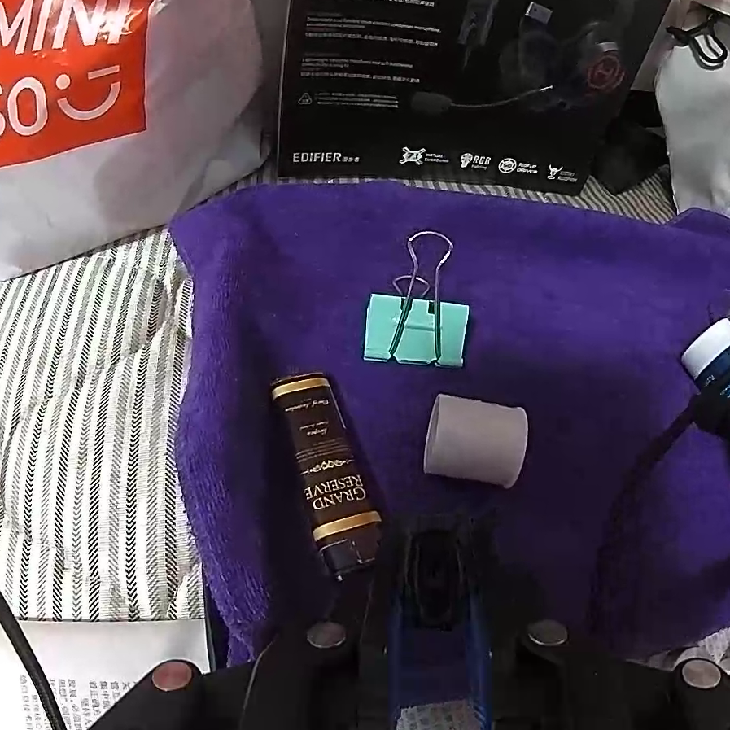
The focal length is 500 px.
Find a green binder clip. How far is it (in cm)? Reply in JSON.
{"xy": [417, 330], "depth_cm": 20.2}
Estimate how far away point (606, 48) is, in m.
0.222
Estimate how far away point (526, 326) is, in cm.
23.2
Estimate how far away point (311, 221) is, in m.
0.209
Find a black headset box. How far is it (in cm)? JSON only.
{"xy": [482, 16], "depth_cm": 20.0}
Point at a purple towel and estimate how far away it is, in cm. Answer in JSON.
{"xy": [587, 301], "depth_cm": 25.2}
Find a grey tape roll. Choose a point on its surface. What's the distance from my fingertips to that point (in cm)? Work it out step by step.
Where the fingertips would meet: pixel (431, 539), depth ≈ 13.1 cm
Grey tape roll: pixel (475, 439), depth ≈ 16.5 cm
Forward = object depth - fingertip depth = 16.5 - 13.1 = 3.4 cm
Right of the fingertips ≈ 1.4 cm
Down from the fingertips ≈ -2.5 cm
Total distance = sqrt(forward^2 + right^2 + down^2) = sqrt(3.4^2 + 1.4^2 + (-2.5)^2) = 4.4 cm
